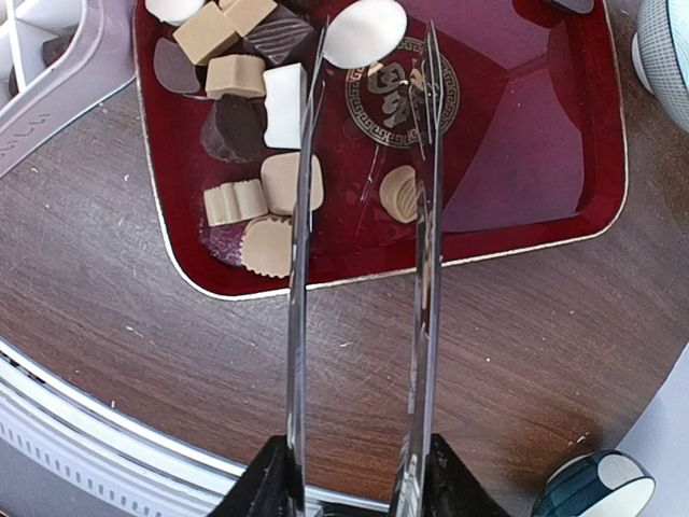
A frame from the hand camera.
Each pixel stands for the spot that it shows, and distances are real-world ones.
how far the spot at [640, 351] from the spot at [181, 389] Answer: About 33.4 cm.
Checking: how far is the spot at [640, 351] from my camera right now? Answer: About 22.0 cm.
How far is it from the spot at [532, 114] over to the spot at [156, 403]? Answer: About 28.0 cm.
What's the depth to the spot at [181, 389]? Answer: About 19.8 cm.
